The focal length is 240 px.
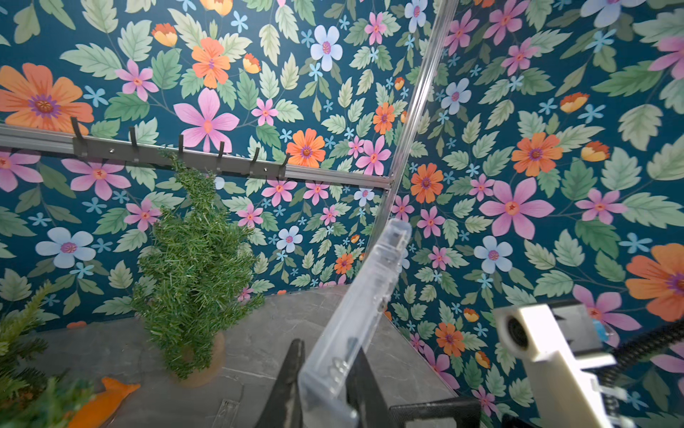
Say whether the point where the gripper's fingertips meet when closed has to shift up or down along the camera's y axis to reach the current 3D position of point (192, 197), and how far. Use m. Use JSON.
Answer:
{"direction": "up", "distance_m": 0.079}

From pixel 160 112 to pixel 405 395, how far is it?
2.667 ft

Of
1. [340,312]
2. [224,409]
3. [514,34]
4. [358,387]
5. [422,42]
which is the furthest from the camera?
[422,42]

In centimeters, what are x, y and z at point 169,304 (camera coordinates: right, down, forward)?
(-24.9, 12.8, 37.1)

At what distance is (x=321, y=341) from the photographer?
0.288 feet

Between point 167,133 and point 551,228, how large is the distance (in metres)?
0.835

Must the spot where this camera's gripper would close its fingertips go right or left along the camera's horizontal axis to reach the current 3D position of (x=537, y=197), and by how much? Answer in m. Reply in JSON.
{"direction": "right", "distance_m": 0.453}

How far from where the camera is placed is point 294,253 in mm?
797

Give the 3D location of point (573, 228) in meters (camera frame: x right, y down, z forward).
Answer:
(0.487, 0.024, 0.478)

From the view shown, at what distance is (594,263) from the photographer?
455 millimetres

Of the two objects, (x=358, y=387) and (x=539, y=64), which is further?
(x=539, y=64)

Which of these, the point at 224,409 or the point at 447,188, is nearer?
the point at 224,409

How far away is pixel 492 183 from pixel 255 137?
1.961 feet

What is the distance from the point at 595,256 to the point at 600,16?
1.366 ft

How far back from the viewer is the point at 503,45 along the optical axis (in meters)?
0.568

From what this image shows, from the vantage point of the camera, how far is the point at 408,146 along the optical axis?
0.792 metres

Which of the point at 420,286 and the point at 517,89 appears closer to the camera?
the point at 517,89

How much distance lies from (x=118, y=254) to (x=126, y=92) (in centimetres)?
33.8

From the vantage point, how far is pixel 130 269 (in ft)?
1.898

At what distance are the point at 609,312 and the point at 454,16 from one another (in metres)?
0.743

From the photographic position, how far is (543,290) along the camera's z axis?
1.704 feet

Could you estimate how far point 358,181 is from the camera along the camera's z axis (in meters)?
0.774

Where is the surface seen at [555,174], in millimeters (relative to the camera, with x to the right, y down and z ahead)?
(470, -81, 497)

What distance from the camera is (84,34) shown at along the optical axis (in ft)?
1.307

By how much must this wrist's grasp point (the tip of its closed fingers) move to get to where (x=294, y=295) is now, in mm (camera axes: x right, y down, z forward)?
(-121, 199, 710)

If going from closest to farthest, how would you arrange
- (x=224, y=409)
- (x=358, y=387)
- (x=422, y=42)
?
(x=358, y=387) < (x=224, y=409) < (x=422, y=42)

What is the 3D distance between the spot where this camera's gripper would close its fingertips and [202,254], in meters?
0.348
